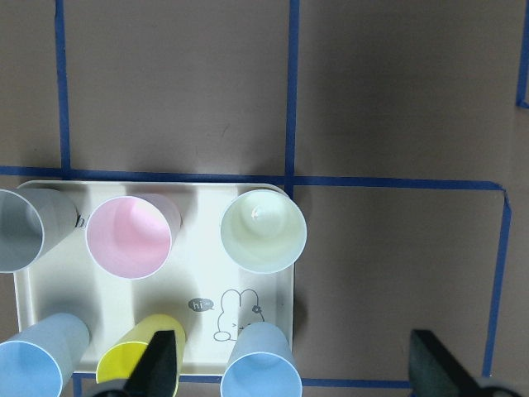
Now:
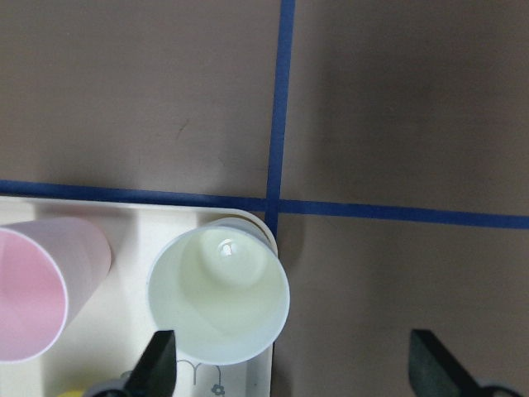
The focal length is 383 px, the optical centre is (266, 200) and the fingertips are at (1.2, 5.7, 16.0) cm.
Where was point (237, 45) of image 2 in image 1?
[260, 71]
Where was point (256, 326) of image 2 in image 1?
[284, 255]
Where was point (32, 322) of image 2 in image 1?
[138, 261]
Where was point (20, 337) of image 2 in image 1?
[133, 268]
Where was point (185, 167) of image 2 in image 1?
[228, 156]
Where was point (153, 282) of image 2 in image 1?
[222, 228]
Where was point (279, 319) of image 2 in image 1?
[299, 248]
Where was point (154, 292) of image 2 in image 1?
[223, 234]
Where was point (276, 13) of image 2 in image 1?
[285, 48]
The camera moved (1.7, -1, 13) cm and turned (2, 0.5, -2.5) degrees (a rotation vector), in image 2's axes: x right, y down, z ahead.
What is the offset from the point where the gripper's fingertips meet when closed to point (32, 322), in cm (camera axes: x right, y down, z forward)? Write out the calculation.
In image 1: (138, 261)
Lens distortion: small
With the camera's turn undone = (138, 261) rotated by (-2, -0.5, 2.5) degrees = (131, 269)
Shift in x = 131 - 32 = 99 px
Pixels from centre = 131 - 266 = -135 px
Depth = (focal length × move right - pixels from centre × move ahead) / shift = (383 × 1.7 - (-135) × 13) / 99 = (651.1 - (-1755)) / 99 = 2406.1 / 99 = 24.3 cm
Right of the camera = (x - centre x) × depth / focal length = (32 - 266) × 24.3 / 383 = -14.8 cm
Down from the camera = (y - centre y) × depth / focal length = (322 - 200) × 24.3 / 383 = 7.7 cm
From the fingertips = (right, down, depth) - fingertips = (-14.8, 7.7, 24.3) - (1.2, 5.7, 16.0) = (-16.0, 2.0, 8.3) cm
Between the fingers? no
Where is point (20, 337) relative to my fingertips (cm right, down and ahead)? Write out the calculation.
In image 1: (133, 268)
Lens distortion: small
With the camera's turn undone = (133, 268) rotated by (-2, -0.5, 2.5) degrees = (125, 276)
Shift in x = 125 - 20 = 105 px
Pixels from centre = 125 - 266 = -141 px
Depth = (focal length × move right - pixels from centre × move ahead) / shift = (383 × 1.7 - (-141) × 13) / 105 = (651.1 - (-1833)) / 105 = 2484.1 / 105 = 23.7 cm
Right of the camera = (x - centre x) × depth / focal length = (20 - 266) × 23.7 / 383 = -15.2 cm
Down from the camera = (y - centre y) × depth / focal length = (337 - 200) × 23.7 / 383 = 8.5 cm
From the fingertips = (right, down, depth) - fingertips = (-15.2, 8.5, 23.7) - (1.2, 5.7, 16.0) = (-16.4, 2.8, 7.7) cm
Between the fingers? no
